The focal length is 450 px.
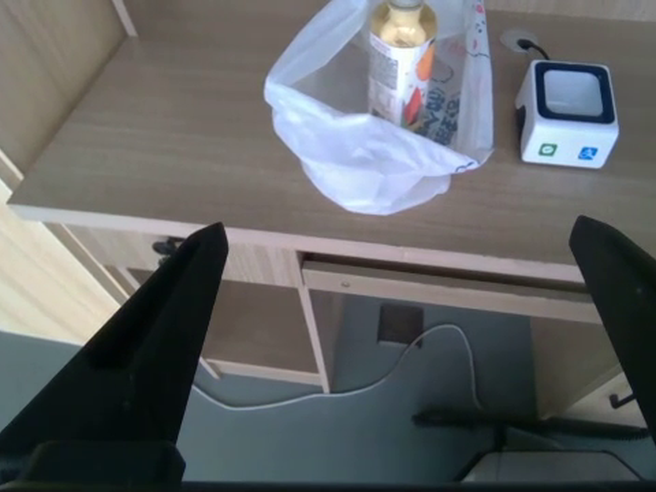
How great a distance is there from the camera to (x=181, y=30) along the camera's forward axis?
0.703m

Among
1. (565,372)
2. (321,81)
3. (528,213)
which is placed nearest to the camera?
(321,81)

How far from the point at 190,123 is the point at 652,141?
57.5 cm

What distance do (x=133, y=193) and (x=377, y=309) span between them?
0.800 metres

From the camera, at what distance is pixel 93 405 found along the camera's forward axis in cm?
7.7

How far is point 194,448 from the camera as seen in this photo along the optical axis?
1.035 metres

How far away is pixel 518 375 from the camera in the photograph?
1.078m

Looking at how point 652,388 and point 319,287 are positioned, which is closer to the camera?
point 652,388

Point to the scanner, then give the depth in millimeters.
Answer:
[571,111], 489 millimeters

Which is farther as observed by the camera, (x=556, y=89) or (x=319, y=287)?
(x=319, y=287)

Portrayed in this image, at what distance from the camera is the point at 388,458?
39.10 inches

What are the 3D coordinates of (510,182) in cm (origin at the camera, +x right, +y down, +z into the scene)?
(20.8, -7.2, 50.9)

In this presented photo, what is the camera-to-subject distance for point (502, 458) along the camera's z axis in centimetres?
83.9

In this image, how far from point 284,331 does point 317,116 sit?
717mm

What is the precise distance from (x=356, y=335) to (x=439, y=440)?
317 mm

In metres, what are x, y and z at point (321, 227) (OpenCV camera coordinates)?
(-0.007, -0.018, 0.479)

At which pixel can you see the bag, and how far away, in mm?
[369, 144], 421 mm

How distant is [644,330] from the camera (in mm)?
91

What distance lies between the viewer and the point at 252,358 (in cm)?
101.8
